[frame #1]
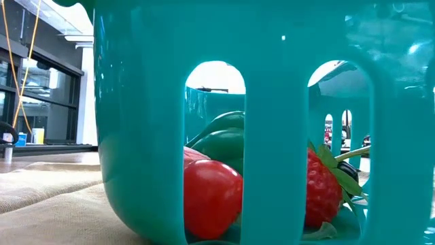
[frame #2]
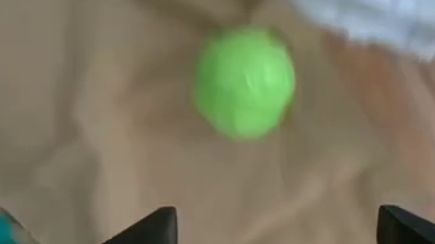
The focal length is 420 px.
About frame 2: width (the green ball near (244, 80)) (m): 0.048
